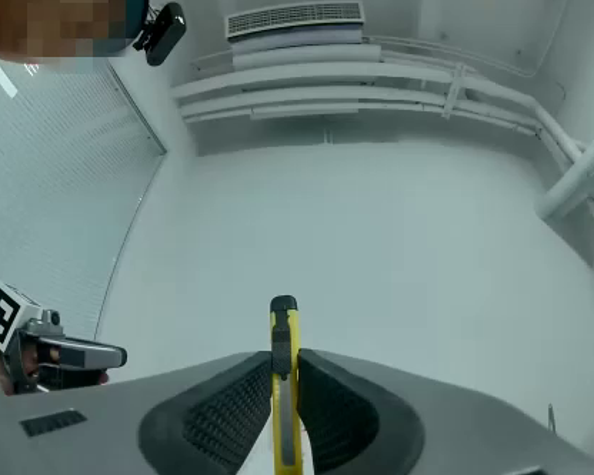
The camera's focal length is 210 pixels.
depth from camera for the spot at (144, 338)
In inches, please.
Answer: Seen from the camera, the spot at (144, 338) lies at a depth of 41.2 inches.
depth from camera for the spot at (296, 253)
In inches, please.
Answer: Seen from the camera, the spot at (296, 253) lies at a depth of 48.2 inches.
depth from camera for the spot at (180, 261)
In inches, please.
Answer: Seen from the camera, the spot at (180, 261) lies at a depth of 50.3 inches.
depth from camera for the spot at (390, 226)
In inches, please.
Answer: Seen from the camera, the spot at (390, 226) lies at a depth of 48.9 inches.
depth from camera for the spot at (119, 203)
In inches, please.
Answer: Seen from the camera, the spot at (119, 203) lies at a depth of 39.3 inches.
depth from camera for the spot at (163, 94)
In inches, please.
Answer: Seen from the camera, the spot at (163, 94) lies at a depth of 49.0 inches.
